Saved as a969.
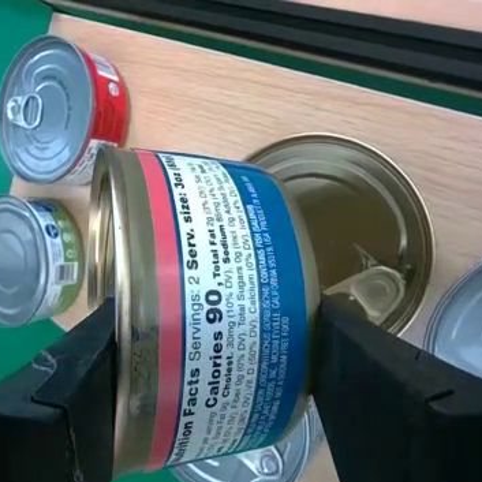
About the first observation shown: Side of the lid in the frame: left.
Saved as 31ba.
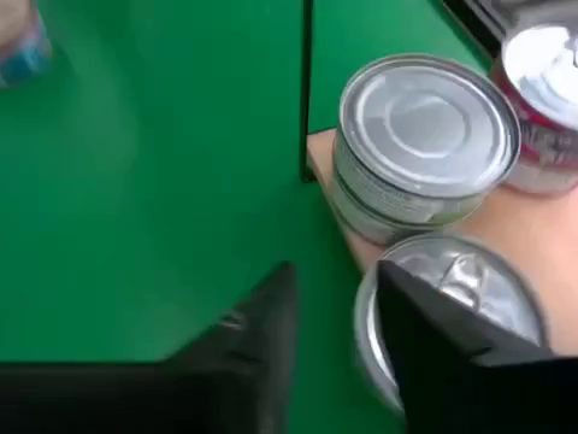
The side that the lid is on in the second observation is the right.
